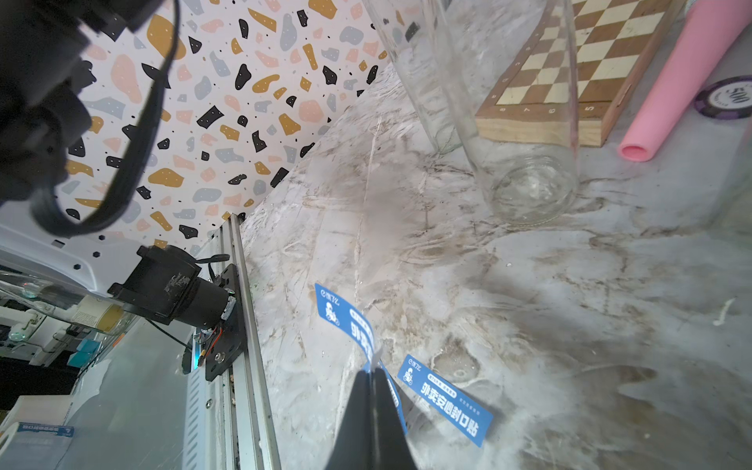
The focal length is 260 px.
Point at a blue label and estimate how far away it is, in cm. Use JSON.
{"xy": [460, 410], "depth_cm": 18.2}
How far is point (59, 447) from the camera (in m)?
0.499
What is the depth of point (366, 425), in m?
0.068
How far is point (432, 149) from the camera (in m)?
0.357
